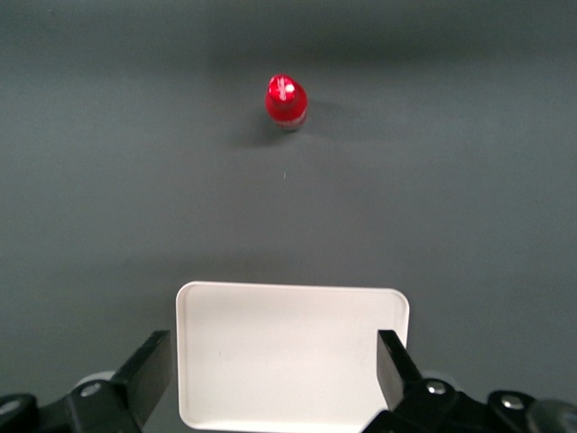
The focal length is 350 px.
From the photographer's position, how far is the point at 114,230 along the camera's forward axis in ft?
1.807

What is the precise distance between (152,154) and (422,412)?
533 millimetres

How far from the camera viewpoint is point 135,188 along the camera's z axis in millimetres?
542

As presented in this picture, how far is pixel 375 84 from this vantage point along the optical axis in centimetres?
51.5

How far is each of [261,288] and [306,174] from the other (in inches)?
7.64

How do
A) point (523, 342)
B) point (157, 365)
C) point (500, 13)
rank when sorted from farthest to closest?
point (523, 342) > point (500, 13) > point (157, 365)

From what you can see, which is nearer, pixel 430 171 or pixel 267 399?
pixel 430 171

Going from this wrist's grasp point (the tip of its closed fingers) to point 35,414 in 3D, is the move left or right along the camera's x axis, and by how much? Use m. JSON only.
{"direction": "left", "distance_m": 0.061}

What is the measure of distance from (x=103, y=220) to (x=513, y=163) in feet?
2.116

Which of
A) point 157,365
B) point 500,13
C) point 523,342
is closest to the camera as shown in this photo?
point 157,365

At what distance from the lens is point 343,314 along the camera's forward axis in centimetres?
56.0

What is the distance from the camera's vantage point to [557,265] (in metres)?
0.546

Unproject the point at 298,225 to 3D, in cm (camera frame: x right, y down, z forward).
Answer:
(1.0, 1.3, 54.5)

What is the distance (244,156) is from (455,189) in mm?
329

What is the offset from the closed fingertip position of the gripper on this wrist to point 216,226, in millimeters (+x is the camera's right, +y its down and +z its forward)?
(-109, -38, 393)

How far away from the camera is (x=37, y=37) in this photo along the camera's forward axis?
0.513m

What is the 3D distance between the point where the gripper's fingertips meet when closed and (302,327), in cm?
42.9

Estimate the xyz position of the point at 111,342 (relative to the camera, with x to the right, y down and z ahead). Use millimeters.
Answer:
(-303, 210, 576)

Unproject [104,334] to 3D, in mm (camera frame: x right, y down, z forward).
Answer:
(-314, 196, 575)

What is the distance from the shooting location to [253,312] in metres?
0.562

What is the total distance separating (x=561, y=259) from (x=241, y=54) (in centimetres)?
58.9

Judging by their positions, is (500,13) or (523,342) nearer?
(500,13)

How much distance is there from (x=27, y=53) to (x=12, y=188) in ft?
0.682

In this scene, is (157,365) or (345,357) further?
(345,357)

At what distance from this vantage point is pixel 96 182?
21.31 inches

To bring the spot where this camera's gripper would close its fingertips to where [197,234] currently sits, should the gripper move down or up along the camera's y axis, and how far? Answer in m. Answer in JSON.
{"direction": "up", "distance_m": 0.026}

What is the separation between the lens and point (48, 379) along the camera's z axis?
588mm
